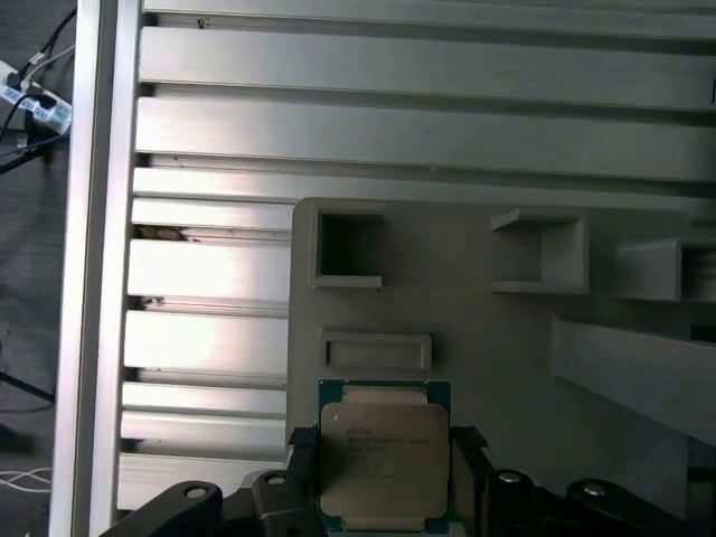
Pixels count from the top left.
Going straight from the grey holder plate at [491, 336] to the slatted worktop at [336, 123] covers 5.6 inches.
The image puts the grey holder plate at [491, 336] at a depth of 9.3 inches.
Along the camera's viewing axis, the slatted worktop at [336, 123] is 9.6 inches out.
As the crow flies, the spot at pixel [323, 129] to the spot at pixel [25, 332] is 46.3 inches.
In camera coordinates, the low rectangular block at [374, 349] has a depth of 8.9 inches.
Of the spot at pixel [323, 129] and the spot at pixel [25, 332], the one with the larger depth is the spot at pixel [25, 332].
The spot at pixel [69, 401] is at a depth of 9.5 inches.
